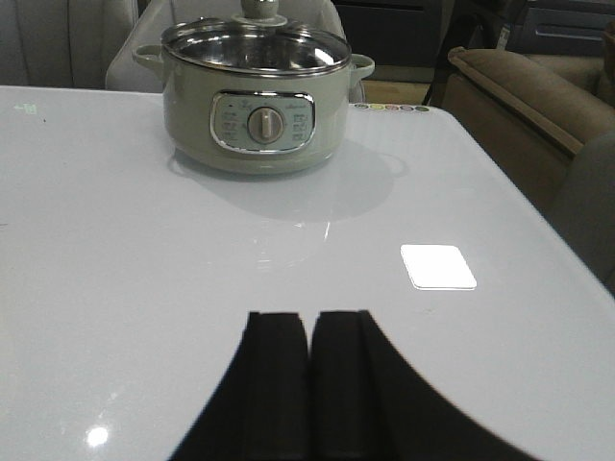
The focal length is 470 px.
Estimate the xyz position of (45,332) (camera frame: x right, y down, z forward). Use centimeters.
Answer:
(-20.3, 8.9, 37.5)

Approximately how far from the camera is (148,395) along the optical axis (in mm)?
337

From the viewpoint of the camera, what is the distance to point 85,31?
1354 mm

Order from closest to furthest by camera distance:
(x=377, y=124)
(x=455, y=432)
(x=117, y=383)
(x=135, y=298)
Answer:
(x=455, y=432) < (x=117, y=383) < (x=135, y=298) < (x=377, y=124)

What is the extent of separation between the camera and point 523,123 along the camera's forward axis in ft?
4.153

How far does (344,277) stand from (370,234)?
83mm

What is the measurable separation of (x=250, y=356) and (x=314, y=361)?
1.4 cm

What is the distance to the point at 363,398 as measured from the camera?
3.53 inches

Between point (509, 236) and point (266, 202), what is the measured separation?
0.283 metres

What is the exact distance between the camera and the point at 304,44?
58.6 centimetres

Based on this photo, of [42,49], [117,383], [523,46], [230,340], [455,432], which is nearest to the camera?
[455,432]

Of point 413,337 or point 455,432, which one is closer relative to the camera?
point 455,432

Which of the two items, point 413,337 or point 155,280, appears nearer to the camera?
point 413,337

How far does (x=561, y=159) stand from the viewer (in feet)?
3.664

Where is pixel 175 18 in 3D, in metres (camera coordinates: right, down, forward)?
(-0.249, -0.388, 0.921)

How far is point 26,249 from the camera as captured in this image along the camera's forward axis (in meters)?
0.456

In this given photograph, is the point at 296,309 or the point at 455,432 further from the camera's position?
the point at 296,309

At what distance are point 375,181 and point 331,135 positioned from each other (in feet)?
0.280

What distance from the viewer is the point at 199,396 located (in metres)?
0.338

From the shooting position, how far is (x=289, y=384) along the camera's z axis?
0.299 feet

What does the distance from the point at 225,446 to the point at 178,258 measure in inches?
15.87

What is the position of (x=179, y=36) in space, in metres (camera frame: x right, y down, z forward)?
(-0.155, -0.226, 0.588)

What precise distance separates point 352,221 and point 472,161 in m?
0.267
